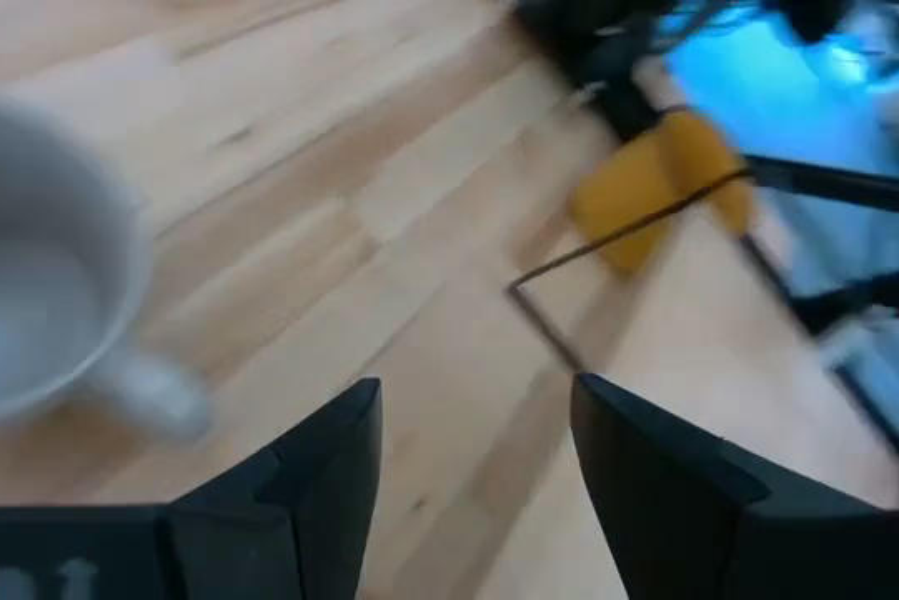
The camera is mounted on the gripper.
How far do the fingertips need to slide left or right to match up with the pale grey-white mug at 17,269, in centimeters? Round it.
19 cm left.
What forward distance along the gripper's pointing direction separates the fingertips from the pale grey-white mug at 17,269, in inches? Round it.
5 in.
